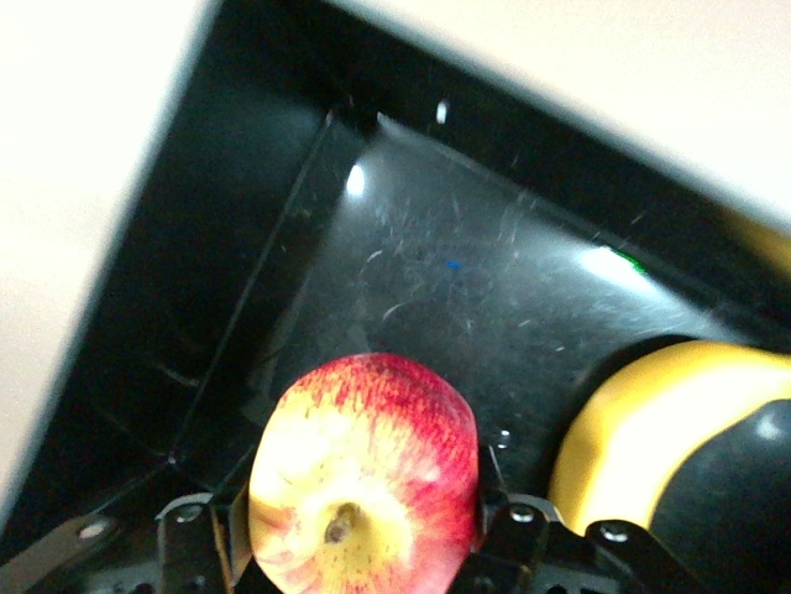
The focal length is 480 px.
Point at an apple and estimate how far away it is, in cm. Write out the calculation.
Pixel: (363, 479)
Edges: (252, 473), (477, 473)
Size in pixels = 477 - 252 = 225 px
True size ≈ 6.1 cm
Depth = focal length · true size / size in pixels = 480 · 6.1 / 225 = 13.0 cm
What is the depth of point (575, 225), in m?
0.22
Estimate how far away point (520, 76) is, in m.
0.22
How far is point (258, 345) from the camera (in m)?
0.25
